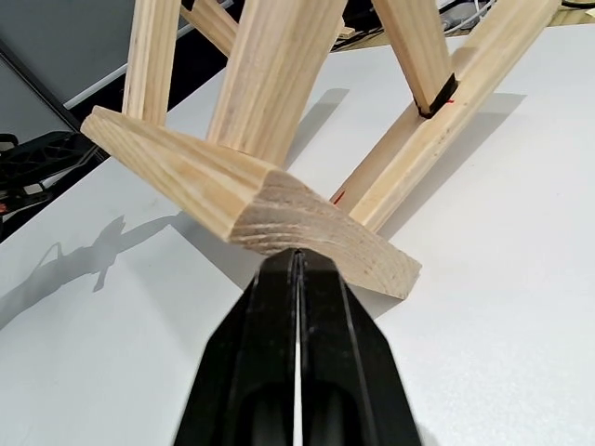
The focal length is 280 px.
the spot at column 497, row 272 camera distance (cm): 17
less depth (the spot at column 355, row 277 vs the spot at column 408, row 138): spot at column 355, row 277
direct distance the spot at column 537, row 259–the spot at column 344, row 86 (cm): 33
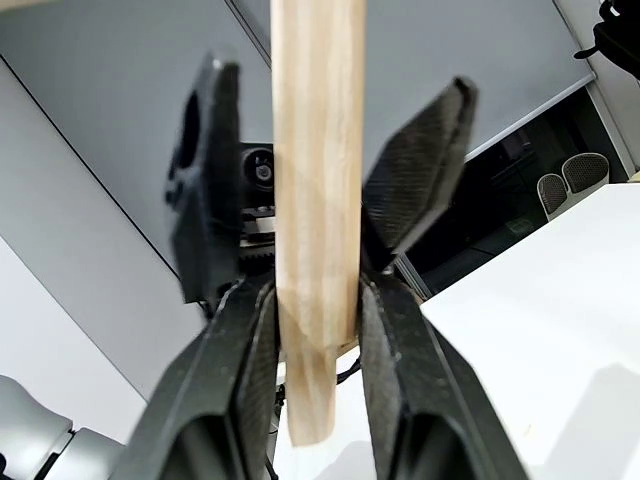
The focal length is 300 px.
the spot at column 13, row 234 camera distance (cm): 90
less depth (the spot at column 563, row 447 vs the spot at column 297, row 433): spot at column 297, row 433
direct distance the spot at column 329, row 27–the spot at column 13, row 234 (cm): 125
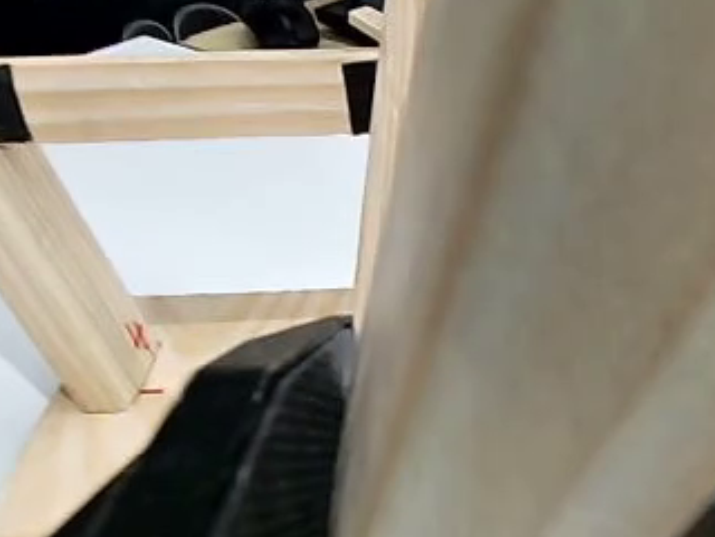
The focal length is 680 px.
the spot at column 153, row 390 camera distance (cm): 26
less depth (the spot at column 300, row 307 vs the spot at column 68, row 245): spot at column 68, row 245
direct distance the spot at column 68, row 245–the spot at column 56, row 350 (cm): 4
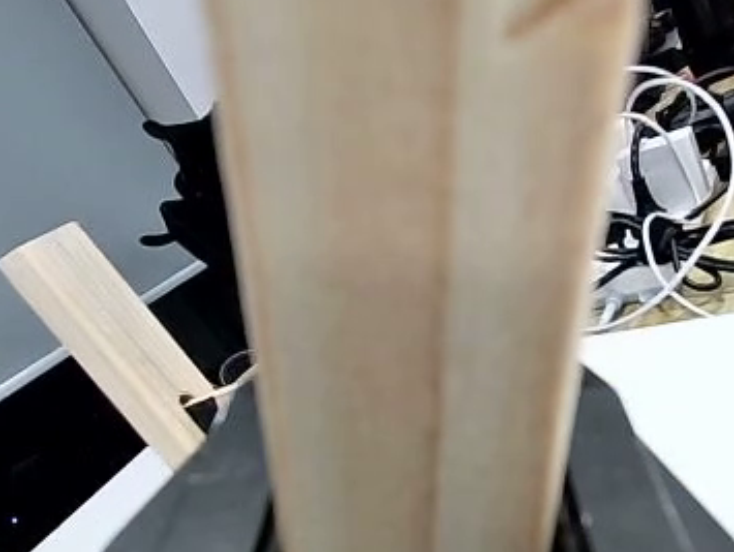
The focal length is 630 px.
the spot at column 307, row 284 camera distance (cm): 5
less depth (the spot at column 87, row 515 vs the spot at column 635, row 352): spot at column 635, row 352
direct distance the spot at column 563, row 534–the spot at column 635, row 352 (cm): 36
